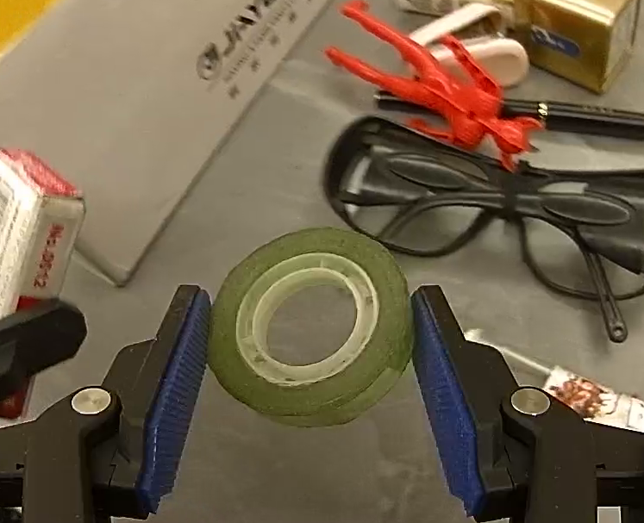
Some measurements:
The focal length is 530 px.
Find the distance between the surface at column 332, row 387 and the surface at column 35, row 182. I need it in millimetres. 84
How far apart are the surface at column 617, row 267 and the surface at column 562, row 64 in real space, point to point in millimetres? 102
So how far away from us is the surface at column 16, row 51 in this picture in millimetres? 148
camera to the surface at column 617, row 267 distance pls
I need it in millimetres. 184
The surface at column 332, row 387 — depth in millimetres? 106
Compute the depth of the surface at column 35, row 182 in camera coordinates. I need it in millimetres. 116
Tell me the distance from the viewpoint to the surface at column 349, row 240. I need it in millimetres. 124
